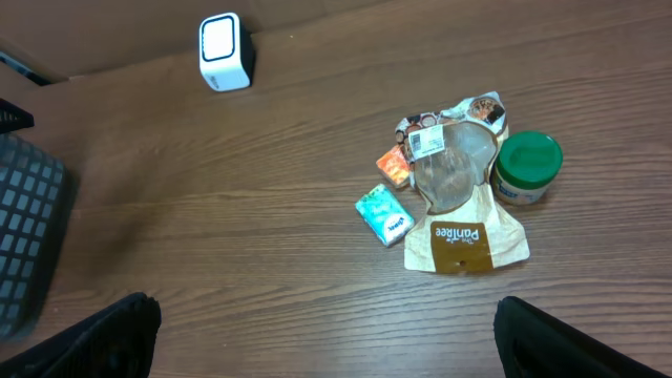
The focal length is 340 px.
### What width must the gripper clear to close on the teal packet?
roughly 5.0 cm

### How wide should I open the fingers to get around the white barcode label?
roughly 4.2 cm

### how long the teal packet is?
roughly 7.6 cm

### I need the actual distance from the teal packet at (383, 213) to the white barcode label at (425, 140), not the on-screen one.
roughly 11.3 cm

